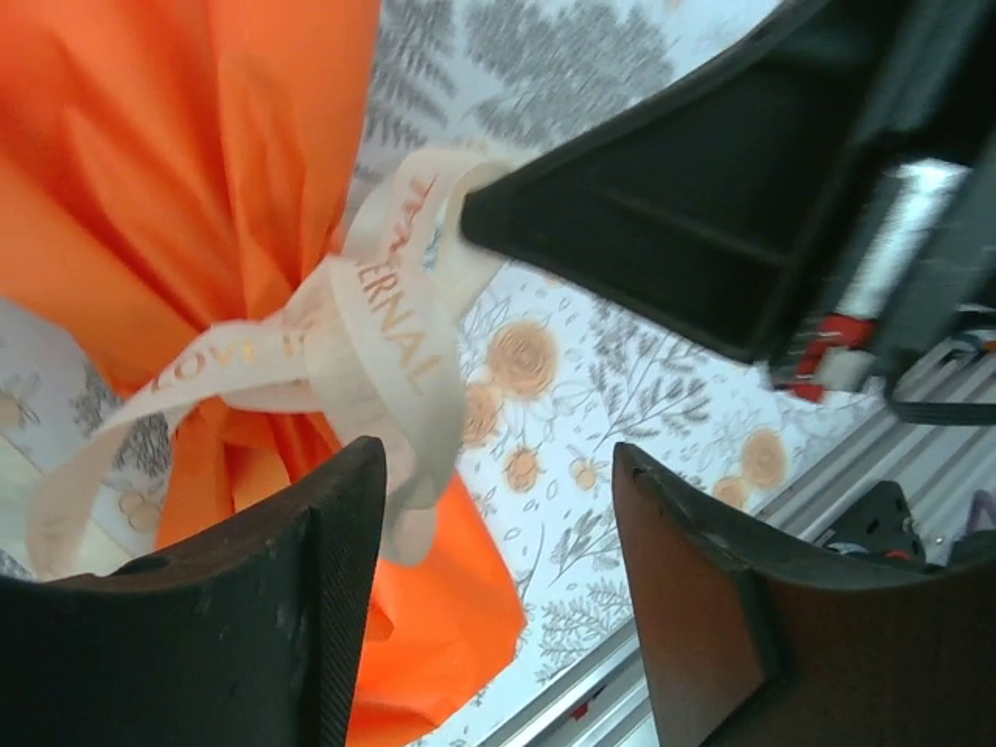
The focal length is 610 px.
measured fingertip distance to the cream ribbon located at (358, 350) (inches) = 1.8
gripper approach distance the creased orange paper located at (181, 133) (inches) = 4.2
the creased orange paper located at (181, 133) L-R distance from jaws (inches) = 4.2 to the left
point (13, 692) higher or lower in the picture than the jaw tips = lower
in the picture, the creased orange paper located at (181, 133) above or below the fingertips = above
